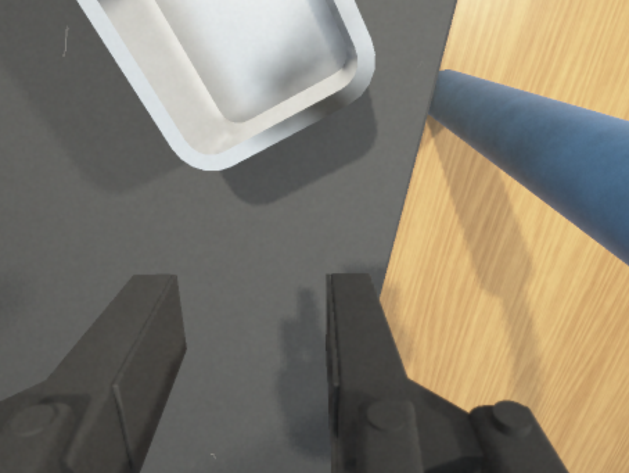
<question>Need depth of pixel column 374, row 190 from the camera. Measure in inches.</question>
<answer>It's roughly 11.5 inches from the lens.</answer>
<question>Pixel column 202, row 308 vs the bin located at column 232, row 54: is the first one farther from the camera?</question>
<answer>Yes</answer>
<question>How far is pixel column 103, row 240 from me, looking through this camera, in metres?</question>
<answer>The camera is 0.305 metres from pixel column 103, row 240.</answer>
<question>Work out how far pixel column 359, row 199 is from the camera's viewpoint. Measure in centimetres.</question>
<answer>I'd estimate 29.3 centimetres.</answer>
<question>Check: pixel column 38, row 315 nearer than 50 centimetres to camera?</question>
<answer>Yes</answer>
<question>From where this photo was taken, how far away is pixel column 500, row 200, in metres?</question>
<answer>Maybe 0.983 metres.</answer>
